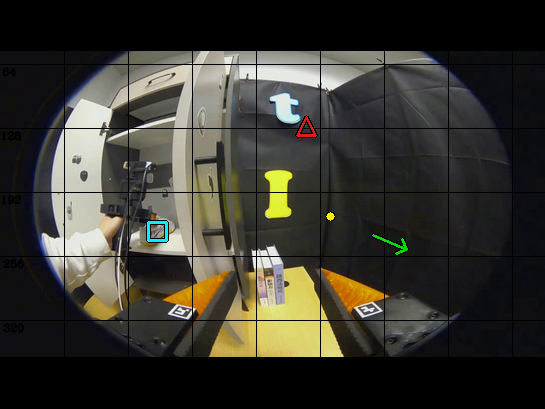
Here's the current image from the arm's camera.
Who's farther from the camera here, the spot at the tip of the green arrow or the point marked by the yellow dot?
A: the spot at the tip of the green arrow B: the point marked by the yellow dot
B
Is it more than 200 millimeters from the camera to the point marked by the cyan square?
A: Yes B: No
A
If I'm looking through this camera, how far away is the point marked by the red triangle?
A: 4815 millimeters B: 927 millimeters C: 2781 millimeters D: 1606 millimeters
B
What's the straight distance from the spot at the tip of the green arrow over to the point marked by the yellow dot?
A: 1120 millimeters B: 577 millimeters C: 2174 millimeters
B
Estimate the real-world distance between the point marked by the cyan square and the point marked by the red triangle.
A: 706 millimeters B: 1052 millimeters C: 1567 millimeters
B
